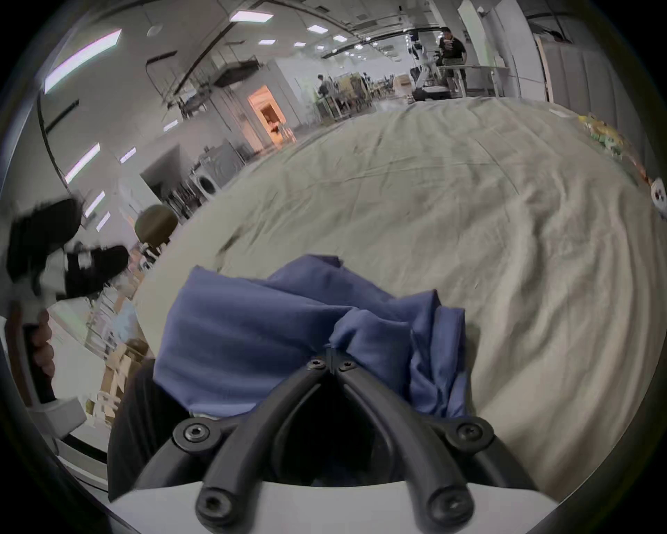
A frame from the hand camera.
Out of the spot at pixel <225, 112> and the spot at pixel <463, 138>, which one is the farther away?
the spot at pixel <225, 112>
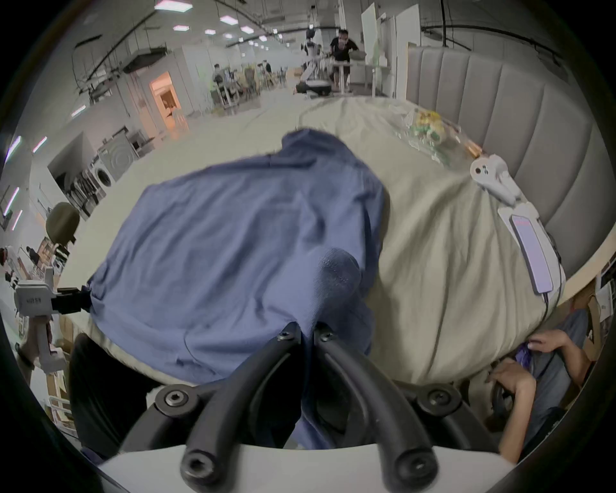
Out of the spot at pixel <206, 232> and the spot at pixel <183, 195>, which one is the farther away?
the spot at pixel <183, 195>
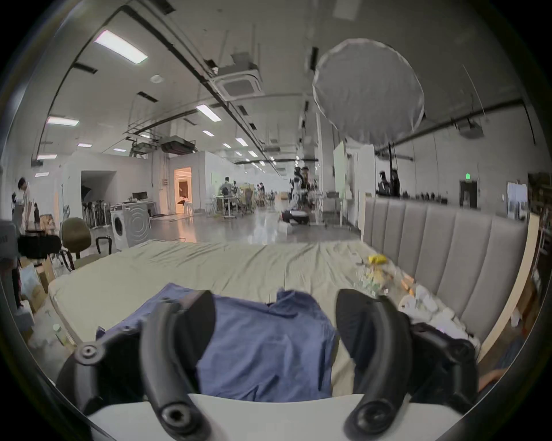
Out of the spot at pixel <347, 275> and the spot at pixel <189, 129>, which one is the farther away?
the spot at pixel <189, 129>
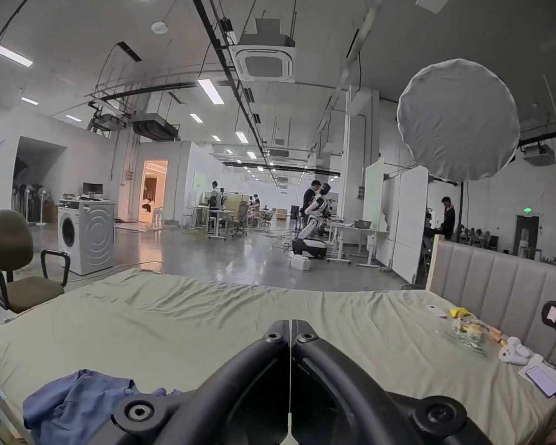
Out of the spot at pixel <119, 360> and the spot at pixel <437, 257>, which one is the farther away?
the spot at pixel <437, 257>
